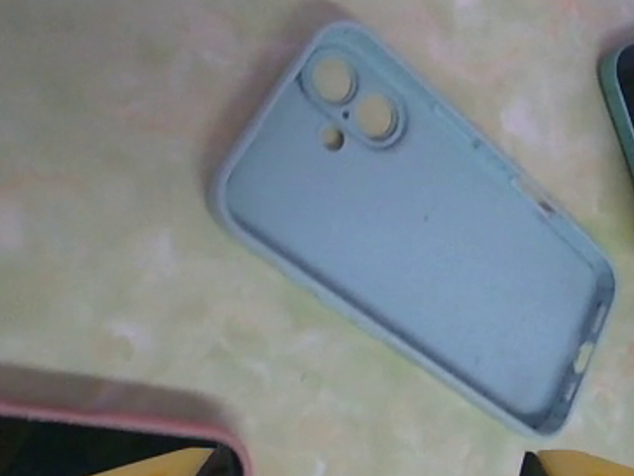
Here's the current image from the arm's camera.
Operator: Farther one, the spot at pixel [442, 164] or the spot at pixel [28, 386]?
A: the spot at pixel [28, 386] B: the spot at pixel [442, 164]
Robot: B
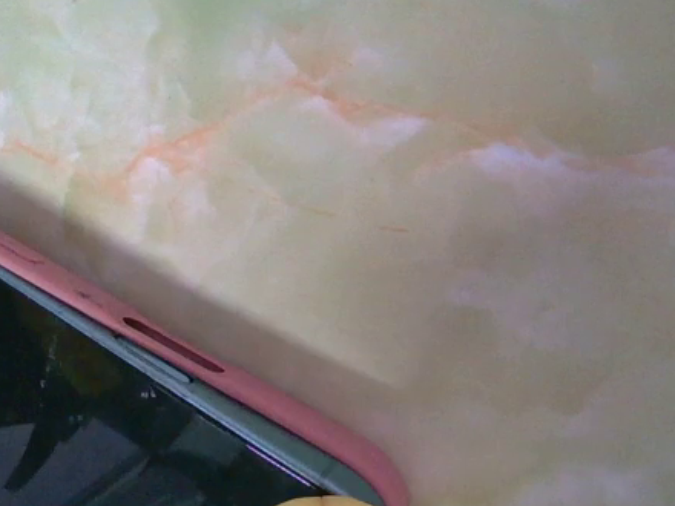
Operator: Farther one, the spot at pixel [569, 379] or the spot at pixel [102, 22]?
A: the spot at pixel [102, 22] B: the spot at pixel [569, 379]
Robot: A
